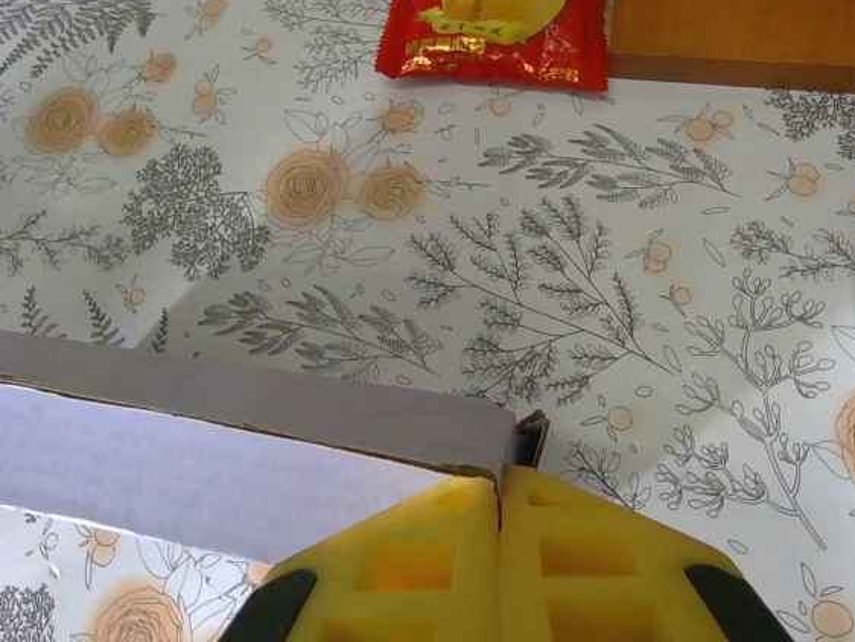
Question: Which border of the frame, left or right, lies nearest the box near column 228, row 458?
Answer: Left

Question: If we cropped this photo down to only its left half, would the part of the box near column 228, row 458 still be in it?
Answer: Yes

